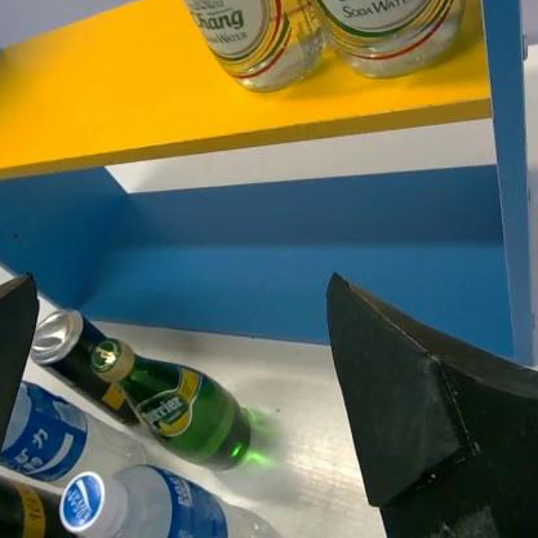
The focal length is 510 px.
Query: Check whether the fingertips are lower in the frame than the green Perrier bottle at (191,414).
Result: No.
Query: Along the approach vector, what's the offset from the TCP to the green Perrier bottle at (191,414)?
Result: 5.3 cm.
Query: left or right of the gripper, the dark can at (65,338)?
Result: Left.
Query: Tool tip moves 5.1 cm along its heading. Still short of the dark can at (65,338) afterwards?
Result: Yes.
